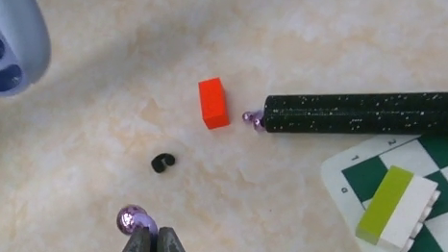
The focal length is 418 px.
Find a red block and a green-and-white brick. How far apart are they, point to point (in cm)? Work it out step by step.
Red block: at (211, 102), depth ≈ 45.5 cm
Green-and-white brick: at (395, 207), depth ≈ 34.6 cm
Gap across the image ≈ 17.8 cm
Depth gap = 45.5 - 34.6 = 10.9 cm
Straight-line distance = √(gap across the image² + depth gap²) = √(17.8² + 10.9²) = 20.9 cm
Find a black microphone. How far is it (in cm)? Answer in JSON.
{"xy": [374, 114], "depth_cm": 38.0}
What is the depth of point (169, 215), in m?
0.449
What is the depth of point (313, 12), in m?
0.485
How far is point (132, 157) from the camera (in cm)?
49.4
